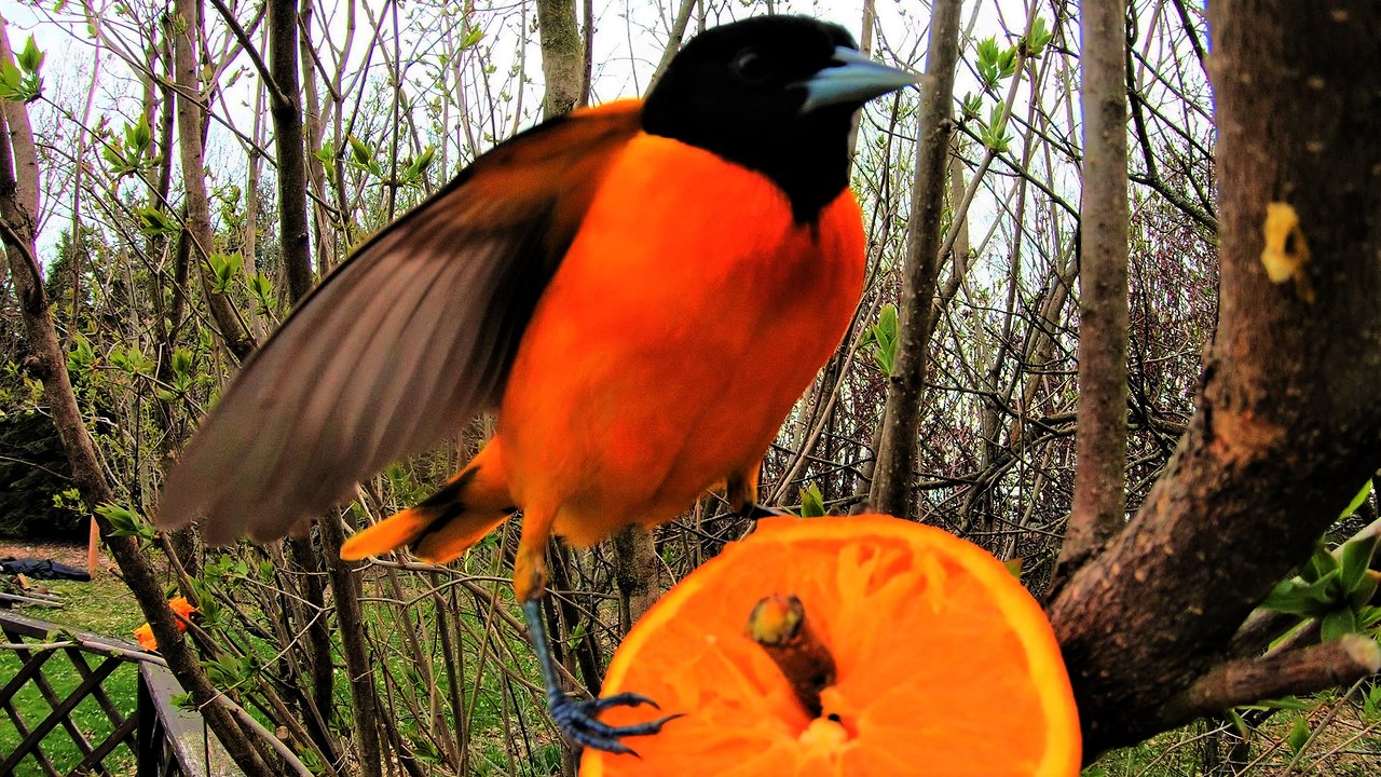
- Give me a length estimate for the halved orange. [cm]
- 6.7 centimeters
- camera to the orange bird distance pls
[cm]
- 24.2 centimeters
- Where along the depth axis is the halved orange, counting from the camera? [cm]
- 19.3 centimeters
